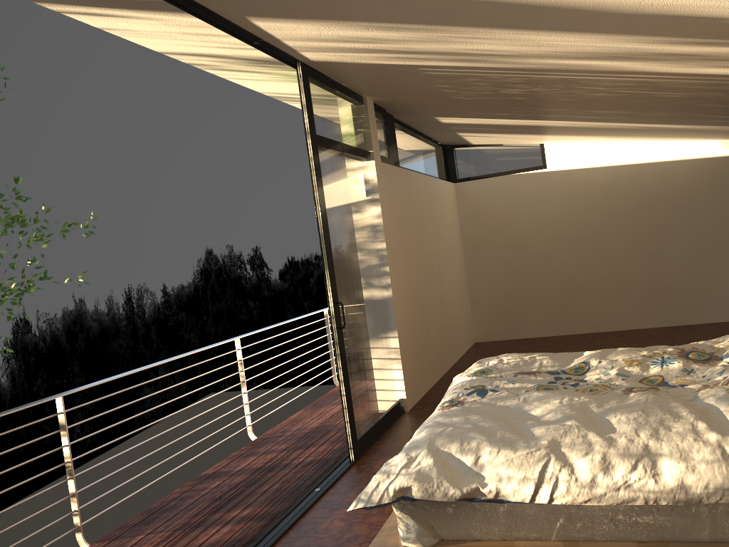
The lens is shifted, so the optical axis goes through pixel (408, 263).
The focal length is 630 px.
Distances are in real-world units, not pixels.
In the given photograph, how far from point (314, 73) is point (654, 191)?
15.0ft

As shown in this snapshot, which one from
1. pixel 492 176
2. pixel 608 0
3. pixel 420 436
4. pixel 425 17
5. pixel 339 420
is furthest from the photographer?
pixel 492 176

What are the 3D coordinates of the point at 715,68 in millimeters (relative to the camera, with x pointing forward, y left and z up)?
(3791, -1849, 1177)

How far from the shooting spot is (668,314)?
7134mm

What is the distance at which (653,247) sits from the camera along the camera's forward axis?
281 inches

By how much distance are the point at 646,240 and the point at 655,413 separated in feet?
17.7

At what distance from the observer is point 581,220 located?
7.33 metres

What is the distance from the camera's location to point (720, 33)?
3.10 m

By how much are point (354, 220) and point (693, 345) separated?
230 centimetres

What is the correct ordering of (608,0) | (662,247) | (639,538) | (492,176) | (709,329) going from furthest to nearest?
1. (492,176)
2. (662,247)
3. (709,329)
4. (608,0)
5. (639,538)

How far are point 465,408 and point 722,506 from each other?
1.00 m

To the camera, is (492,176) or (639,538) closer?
(639,538)

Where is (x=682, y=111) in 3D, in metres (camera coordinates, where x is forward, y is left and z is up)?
(5.21, -2.27, 1.26)

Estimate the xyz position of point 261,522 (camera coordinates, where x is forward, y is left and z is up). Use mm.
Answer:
(3144, 735, -1290)

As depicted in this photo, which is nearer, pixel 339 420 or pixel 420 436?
pixel 420 436

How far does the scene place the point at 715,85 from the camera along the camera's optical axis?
4.23m

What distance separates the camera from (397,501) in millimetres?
2088

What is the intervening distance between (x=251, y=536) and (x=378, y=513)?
2.00 feet

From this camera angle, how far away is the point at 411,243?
5591mm

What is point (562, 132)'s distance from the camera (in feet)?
21.4

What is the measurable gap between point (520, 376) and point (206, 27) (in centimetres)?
234

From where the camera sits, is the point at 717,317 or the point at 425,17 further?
the point at 717,317

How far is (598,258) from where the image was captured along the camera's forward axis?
7.31 meters
